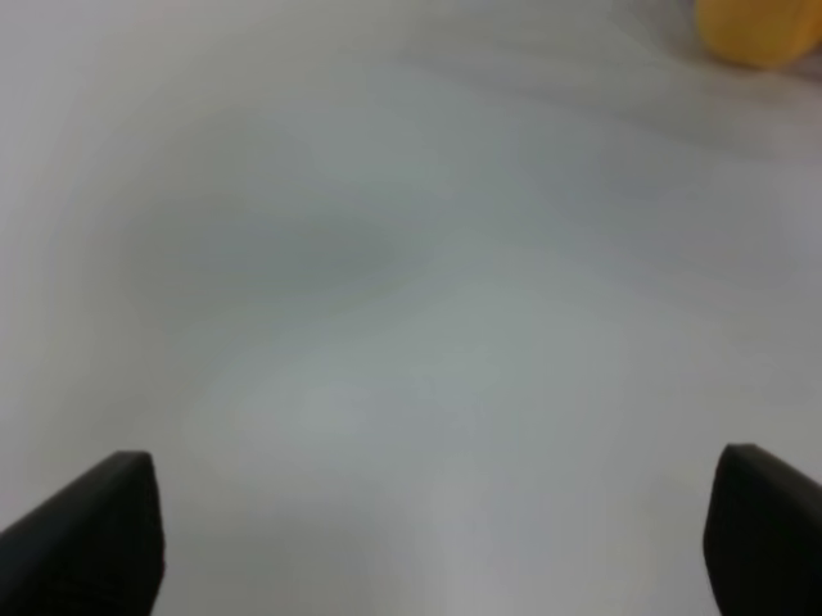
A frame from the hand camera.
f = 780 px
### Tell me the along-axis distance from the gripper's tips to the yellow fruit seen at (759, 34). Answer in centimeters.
The yellow fruit seen at (759, 34) is 37.1 cm ahead.

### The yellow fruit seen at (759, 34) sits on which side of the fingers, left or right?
Going by the photo, right.

